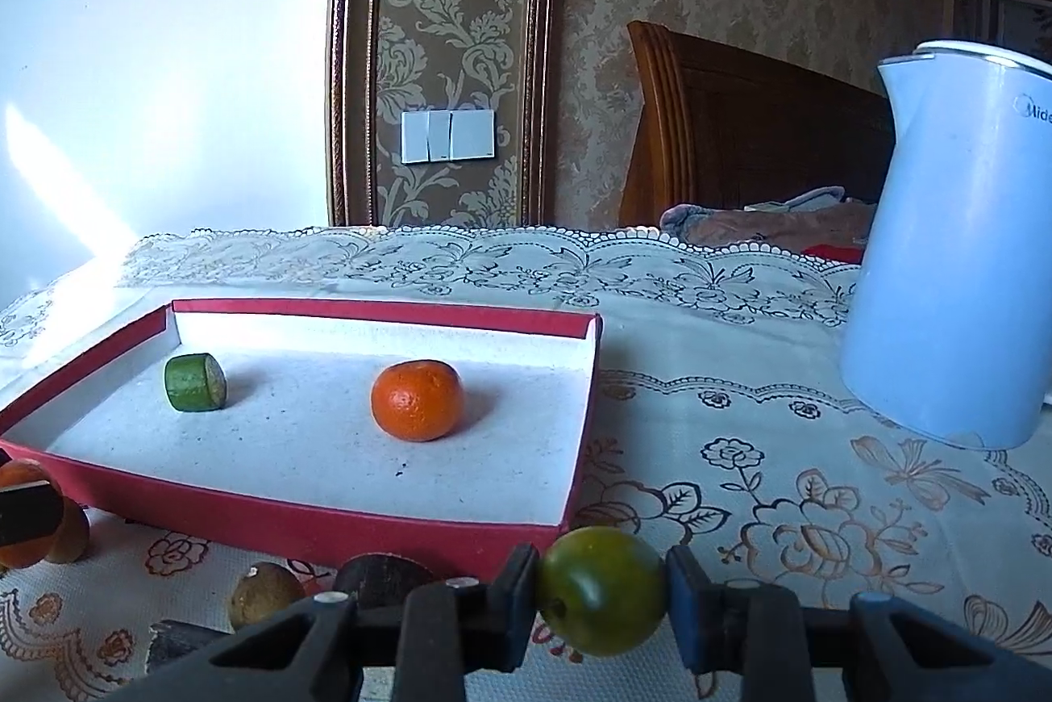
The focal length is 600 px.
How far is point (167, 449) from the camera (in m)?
0.26
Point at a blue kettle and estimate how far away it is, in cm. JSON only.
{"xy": [983, 245], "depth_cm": 28.1}
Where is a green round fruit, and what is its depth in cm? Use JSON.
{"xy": [600, 599], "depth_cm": 12.6}
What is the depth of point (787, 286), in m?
0.56
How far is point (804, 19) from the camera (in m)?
1.46
